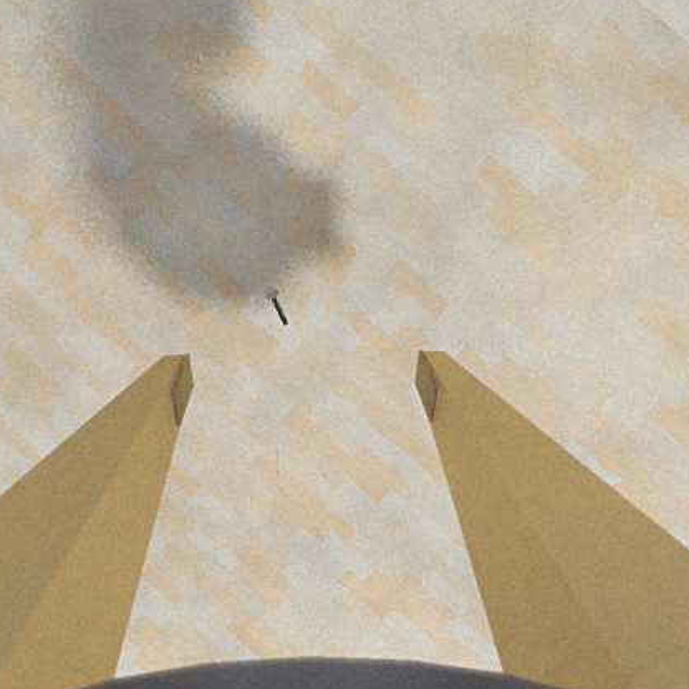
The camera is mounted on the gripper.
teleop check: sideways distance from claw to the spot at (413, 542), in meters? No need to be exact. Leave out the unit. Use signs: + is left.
-0.06

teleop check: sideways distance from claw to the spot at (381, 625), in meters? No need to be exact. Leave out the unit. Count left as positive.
-0.05

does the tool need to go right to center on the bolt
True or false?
false

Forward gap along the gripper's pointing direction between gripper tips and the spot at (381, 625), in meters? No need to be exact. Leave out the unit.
0.05

